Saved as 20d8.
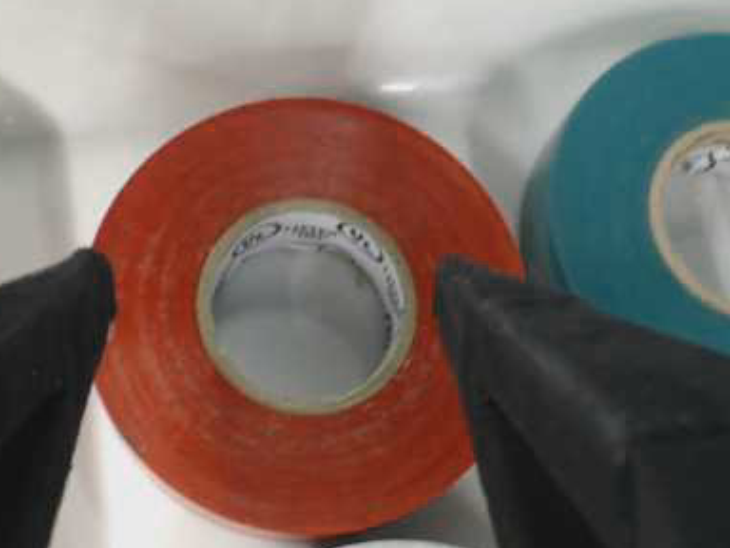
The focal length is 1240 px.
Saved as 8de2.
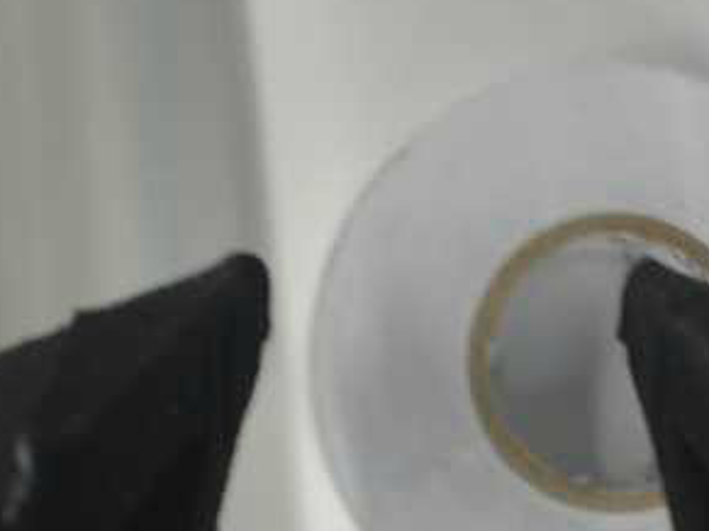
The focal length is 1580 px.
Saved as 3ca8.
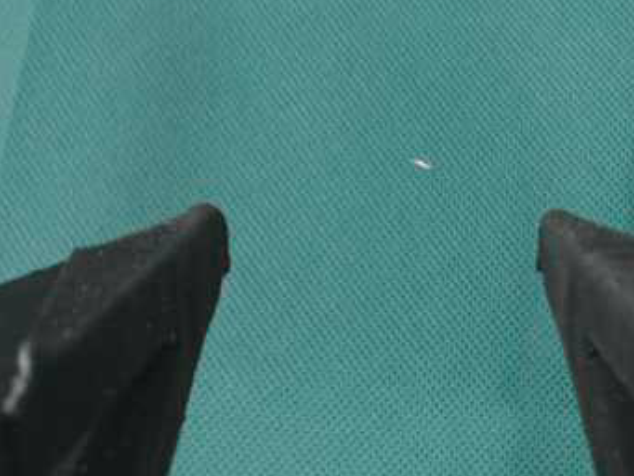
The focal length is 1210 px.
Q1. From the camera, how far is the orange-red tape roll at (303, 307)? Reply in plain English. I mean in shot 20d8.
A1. Along the camera's viewing axis, the orange-red tape roll at (303, 307) is 221 millimeters out.

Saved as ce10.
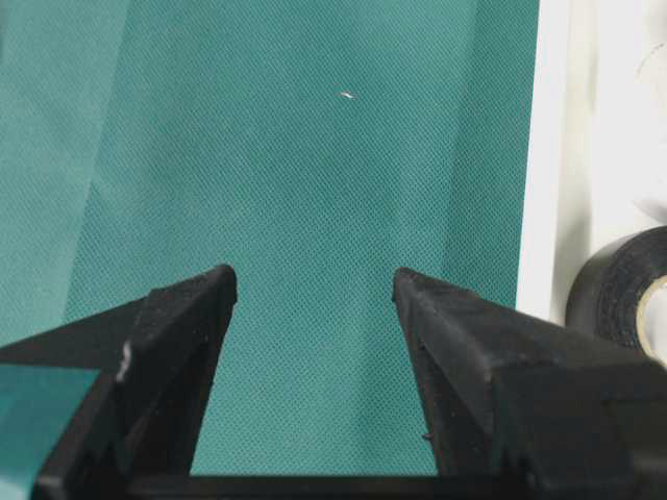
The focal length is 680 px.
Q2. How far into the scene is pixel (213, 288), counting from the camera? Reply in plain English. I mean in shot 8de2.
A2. The scene depth at pixel (213, 288) is 139 millimeters.

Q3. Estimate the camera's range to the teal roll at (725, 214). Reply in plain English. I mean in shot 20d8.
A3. The teal roll at (725, 214) has a depth from the camera of 236 millimeters.

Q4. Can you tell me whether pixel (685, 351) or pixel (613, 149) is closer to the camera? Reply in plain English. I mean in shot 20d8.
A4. Of the two, pixel (685, 351) and pixel (613, 149), the one nearest the camera is pixel (685, 351).

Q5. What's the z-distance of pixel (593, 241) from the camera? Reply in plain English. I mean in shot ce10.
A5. The distance between the lens and pixel (593, 241) is 254 millimeters.

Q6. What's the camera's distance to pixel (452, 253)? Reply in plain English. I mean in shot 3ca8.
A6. Looking through the camera, pixel (452, 253) is about 245 millimeters away.

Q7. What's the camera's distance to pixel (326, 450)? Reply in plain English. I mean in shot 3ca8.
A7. The scene depth at pixel (326, 450) is 235 millimeters.

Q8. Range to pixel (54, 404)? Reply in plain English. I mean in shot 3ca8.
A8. Along the camera's viewing axis, pixel (54, 404) is 101 millimeters out.

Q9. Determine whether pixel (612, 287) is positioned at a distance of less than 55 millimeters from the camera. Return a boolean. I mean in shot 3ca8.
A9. false

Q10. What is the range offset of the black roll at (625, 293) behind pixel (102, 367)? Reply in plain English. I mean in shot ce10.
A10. With pixel (102, 367) set to zero depth, the black roll at (625, 293) sits at 141 millimeters.

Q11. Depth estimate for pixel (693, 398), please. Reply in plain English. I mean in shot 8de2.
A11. From the lens, pixel (693, 398) is about 129 millimeters away.

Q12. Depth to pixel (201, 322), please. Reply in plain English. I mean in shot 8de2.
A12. Pixel (201, 322) sits 129 millimeters from the camera.

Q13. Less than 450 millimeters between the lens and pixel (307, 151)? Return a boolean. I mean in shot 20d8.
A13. true

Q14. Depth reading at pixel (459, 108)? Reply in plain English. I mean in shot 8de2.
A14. From the lens, pixel (459, 108) is about 196 millimeters away.

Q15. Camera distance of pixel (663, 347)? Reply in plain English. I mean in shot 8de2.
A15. As far as I can tell, pixel (663, 347) is 138 millimeters from the camera.

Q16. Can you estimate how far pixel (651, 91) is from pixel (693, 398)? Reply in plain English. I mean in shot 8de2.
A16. Pixel (693, 398) and pixel (651, 91) are 77 millimeters apart.

